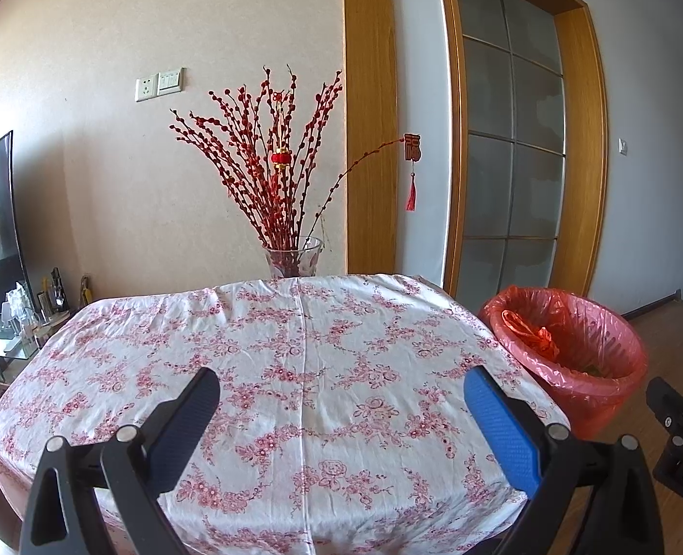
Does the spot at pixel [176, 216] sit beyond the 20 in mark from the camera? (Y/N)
Y
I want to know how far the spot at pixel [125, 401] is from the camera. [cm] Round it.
23 cm
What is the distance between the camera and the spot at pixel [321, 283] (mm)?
493 mm
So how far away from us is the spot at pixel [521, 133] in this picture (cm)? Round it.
120 cm
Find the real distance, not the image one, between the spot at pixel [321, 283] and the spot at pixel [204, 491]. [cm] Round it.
37 cm
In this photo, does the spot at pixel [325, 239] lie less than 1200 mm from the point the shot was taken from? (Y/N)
Y
